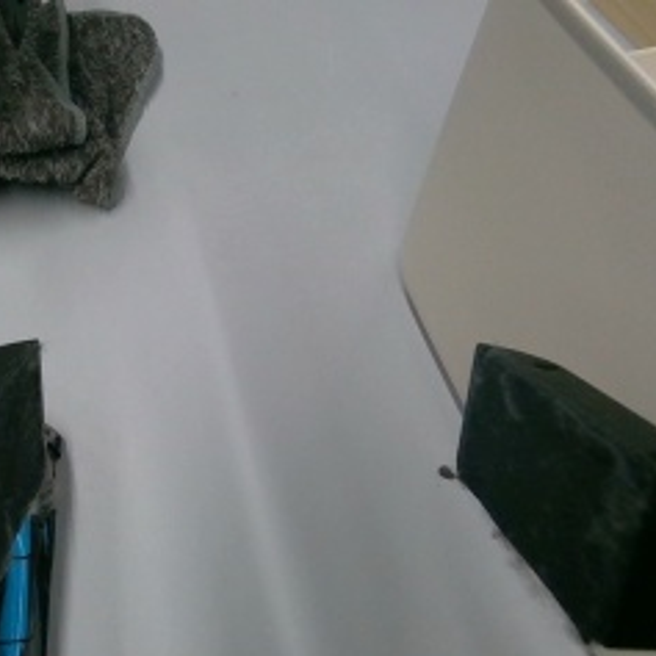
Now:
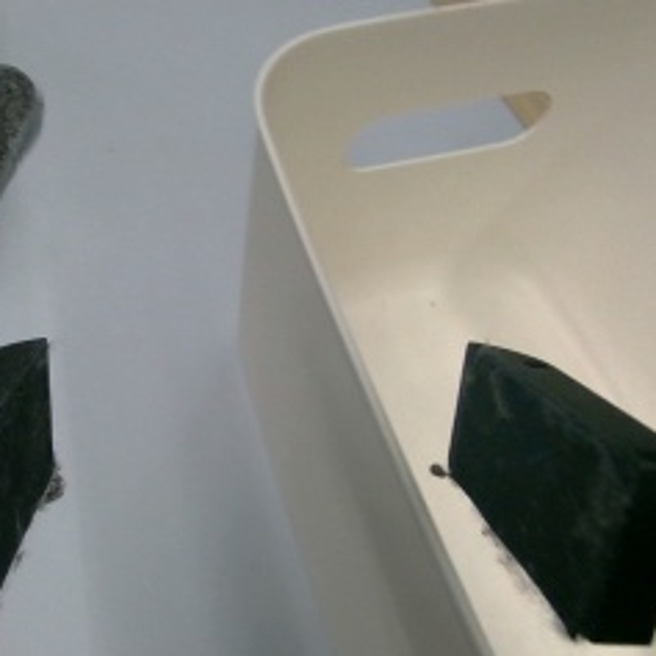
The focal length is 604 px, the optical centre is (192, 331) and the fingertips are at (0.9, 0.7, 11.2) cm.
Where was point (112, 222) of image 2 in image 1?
[245, 161]
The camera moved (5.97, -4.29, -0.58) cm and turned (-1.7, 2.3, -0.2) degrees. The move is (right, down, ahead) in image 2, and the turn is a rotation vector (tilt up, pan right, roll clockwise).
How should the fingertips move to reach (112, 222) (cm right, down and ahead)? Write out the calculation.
Match in image 1: (245, 161)
Lens distortion: small
Without the rotation = (245, 161) rotated by (1.7, -2.3, 0.2) degrees = (222, 142)
Disparity in x = 222 − 112 = 110 px
Pixels from centre = 222 − 192 = 30 px
Depth = (focal length × move right − pixels from centre × move ahead) ÷ disparity = (604 × 5.97 − 30 × (-0.58)) ÷ 110 = (3605.88 − (-17.4)) ÷ 110 = 3623.28 ÷ 110 = 32.9 cm
Right of the camera = (x − centre x) × depth ÷ focal length = (112 − 192) × 32.9 ÷ 604 = -4.4 cm
Down from the camera = (y − centre y) × depth ÷ focal length = (222 − 331) × 32.9 ÷ 604 = -5.9 cm
Offset = (right, down, depth) − fingertips = (-4.4, -5.9, 32.9) − (0.9, 0.7, 11.2) = (-5.3, -6.6, 21.7) cm
Would closing now pinch that exact spot? no
